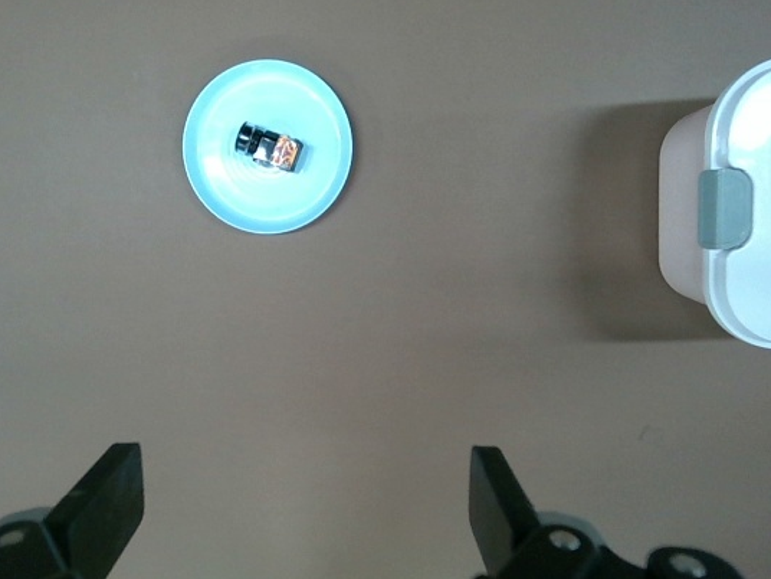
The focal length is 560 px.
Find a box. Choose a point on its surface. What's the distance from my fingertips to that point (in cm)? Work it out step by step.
Where the fingertips would meet: at (306, 476), depth ~ 16.4 cm
Box: at (741, 202), depth ~ 44.7 cm
Ahead = object depth - fingertip depth = 44.7 - 16.4 = 28.3 cm
Right of the fingertips ~ 33.5 cm
Down from the fingertips ~ -11.3 cm
Distance = sqrt(ahead**2 + right**2 + down**2) = sqrt(28.3**2 + 33.5**2 + (-11.3)**2) = 45.3 cm
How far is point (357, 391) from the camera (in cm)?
64.6
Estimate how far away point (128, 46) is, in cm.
61.8
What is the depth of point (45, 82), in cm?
62.8
